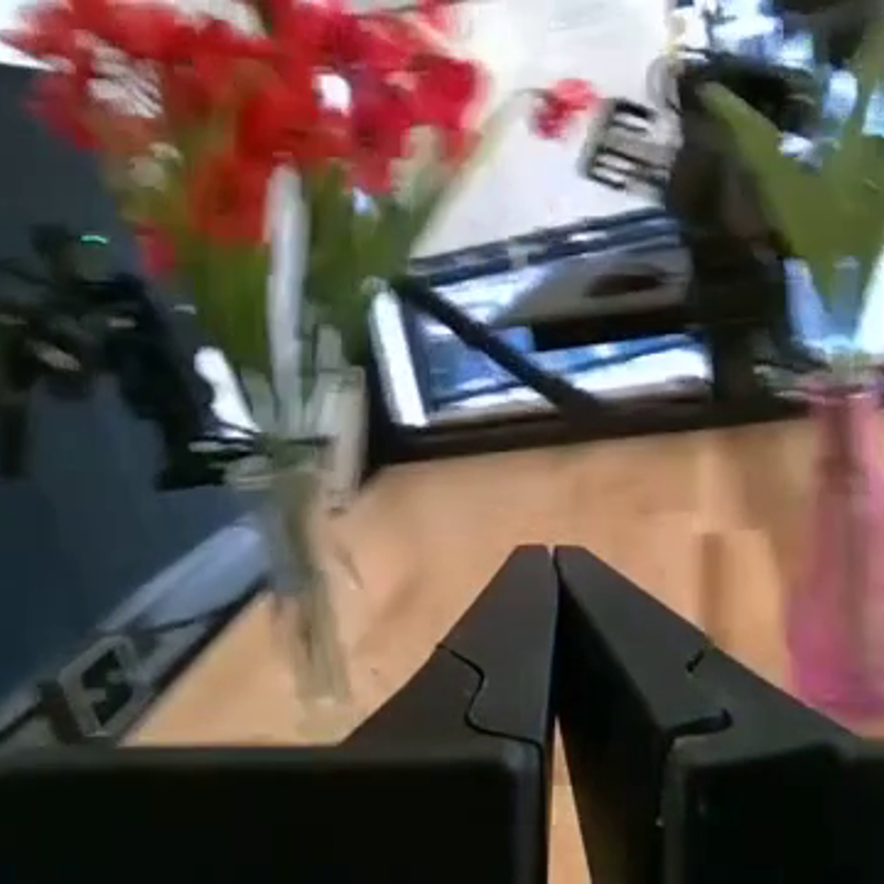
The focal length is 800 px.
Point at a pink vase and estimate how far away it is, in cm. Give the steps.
Location: (865, 602)
Edge pixels: (830, 378), (879, 719)
Apparent size = sqrt((879 - 830)**2 + (719 - 378)**2) = 345 px
Real size ~ 15.5 cm
Depth = focal length * real size / apparent size = 800 * 15.5 / 345 = 35.9 cm
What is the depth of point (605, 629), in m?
0.079
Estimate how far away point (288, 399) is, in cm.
36.8
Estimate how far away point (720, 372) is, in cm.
74.7
